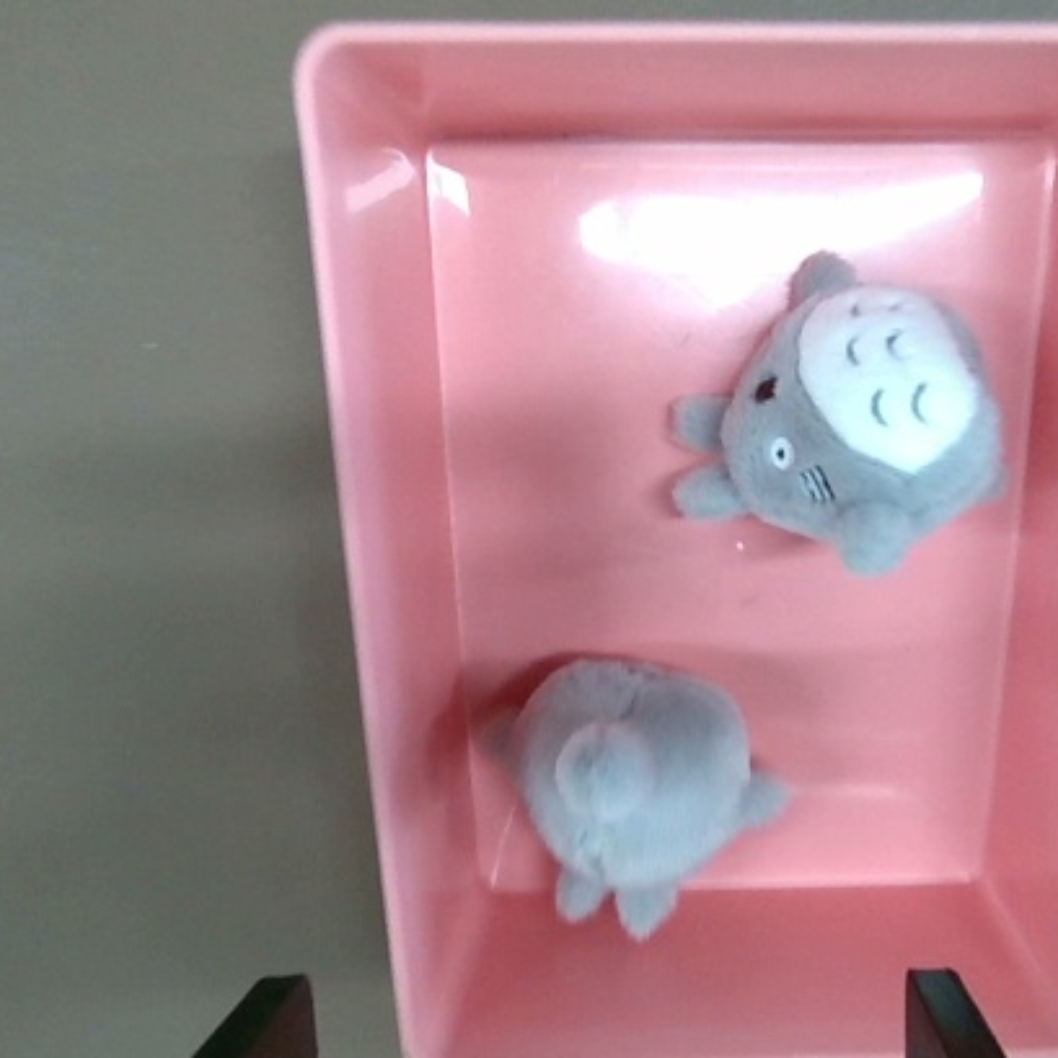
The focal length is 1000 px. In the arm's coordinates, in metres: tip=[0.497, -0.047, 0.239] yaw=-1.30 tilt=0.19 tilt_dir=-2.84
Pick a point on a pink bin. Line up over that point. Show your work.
Pink bin: pixel (570, 218)
Going straight down, the gripper lands at: (637, 592)
Gap right in the image ≈ -0.020 m
Gap up in the image ≈ 0.136 m
Image right, in the arm's axes = (cos(yaw), sin(yaw)) = (cos(-1.30), sin(-1.30)) = (0.267, -0.964)
Image up, in the arm's axes = (-sin(yaw), cos(yaw)) = (0.964, 0.267)
Move = gap right * image right + gap up * image up = -0.020 * (0.267, -0.964) + 0.136 * (0.964, 0.267) = (0.126, 0.056) m
Goal = tip + move = (0.497, -0.047) + (0.126, 0.056) = (0.623, 0.009) m
Distance to move = sqrt(0.126^2 + 0.056^2) = 0.138 m
Lined up before the move (within 0.02 m)? 0.138 >= 0.02, so no
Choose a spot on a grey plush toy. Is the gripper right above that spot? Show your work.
Grey plush toy: pixel (857, 438)
Going straight down, the gripper lands at: (637, 592)
Gap right in the image ≈ 0.068 m
Gap up in the image ≈ 0.069 m
Image right, in the arm's axes = (cos(yaw), sin(yaw)) = (cos(-1.30), sin(-1.30)) = (0.267, -0.964)
Image up, in the arm's axes = (-sin(yaw), cos(yaw)) = (0.964, 0.267)
Move = gap right * image right + gap up * image up = 0.068 * (0.267, -0.964) + 0.069 * (0.964, 0.267) = (0.085, -0.047) m
Goal = tip + move = (0.497, -0.047) + (0.085, -0.047) = (0.582, -0.094) m
Distance to move = sqrt(0.085^2 + (-0.047)^2) = 0.097 m
Lined up (within 0.02 m)? 0.097 >= 0.02, so no
